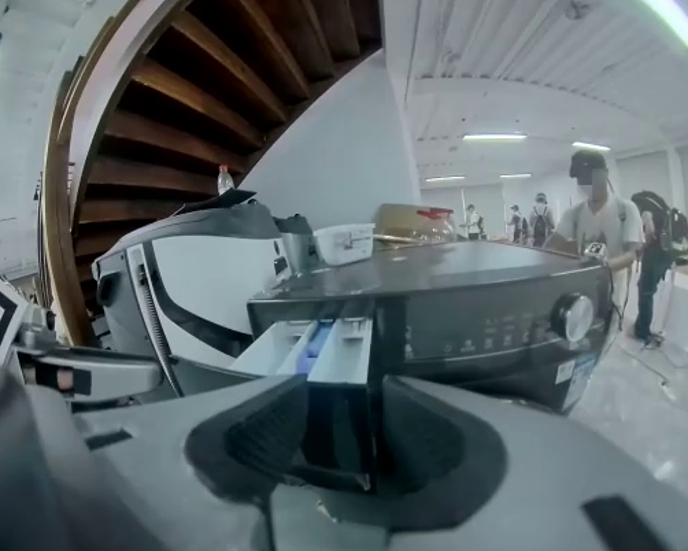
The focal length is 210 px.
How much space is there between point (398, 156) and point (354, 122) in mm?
437

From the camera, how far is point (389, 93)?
134.0 cm

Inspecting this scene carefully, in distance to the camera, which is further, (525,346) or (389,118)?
(389,118)

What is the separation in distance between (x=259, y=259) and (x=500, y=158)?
5.165 meters

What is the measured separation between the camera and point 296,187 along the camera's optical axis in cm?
154.3

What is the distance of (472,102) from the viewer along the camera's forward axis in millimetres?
1984

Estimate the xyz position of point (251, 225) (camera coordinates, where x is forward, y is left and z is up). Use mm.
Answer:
(564, 267, 145)

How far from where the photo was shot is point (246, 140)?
1260mm

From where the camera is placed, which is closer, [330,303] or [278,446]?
[278,446]

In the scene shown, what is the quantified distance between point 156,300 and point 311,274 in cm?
43.6

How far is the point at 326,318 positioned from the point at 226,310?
345 millimetres

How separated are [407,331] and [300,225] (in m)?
1.135

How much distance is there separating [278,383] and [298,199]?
1.656 metres

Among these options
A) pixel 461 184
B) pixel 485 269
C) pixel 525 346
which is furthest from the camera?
pixel 461 184

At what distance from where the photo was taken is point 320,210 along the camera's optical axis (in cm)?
158.4

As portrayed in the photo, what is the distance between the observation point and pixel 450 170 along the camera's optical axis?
4027 mm

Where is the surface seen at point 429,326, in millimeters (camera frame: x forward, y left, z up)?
(233, -102, -62)

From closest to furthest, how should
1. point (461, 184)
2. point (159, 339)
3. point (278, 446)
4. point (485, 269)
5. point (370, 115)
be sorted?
1. point (278, 446)
2. point (485, 269)
3. point (159, 339)
4. point (370, 115)
5. point (461, 184)

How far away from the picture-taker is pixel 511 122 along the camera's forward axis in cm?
232.0

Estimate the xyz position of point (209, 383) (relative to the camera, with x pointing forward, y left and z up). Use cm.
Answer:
(13.6, 10.7, -8.5)

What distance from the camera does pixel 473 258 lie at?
1.196 feet

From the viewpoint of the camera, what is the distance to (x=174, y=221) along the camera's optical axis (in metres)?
0.460

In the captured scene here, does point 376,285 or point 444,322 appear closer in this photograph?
point 444,322
